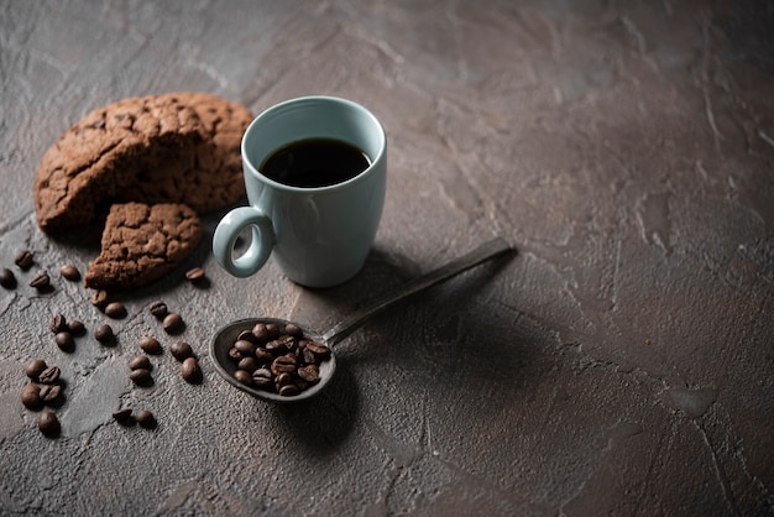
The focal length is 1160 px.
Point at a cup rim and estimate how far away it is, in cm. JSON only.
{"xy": [312, 99], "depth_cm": 50.1}
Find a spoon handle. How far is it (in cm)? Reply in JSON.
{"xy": [417, 287], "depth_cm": 51.0}
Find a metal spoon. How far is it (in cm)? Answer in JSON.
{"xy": [344, 324], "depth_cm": 49.0}
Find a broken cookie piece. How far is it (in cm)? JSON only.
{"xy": [142, 158], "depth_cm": 53.1}
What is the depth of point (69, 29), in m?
0.656
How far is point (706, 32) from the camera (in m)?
0.658
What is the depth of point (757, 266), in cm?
53.1
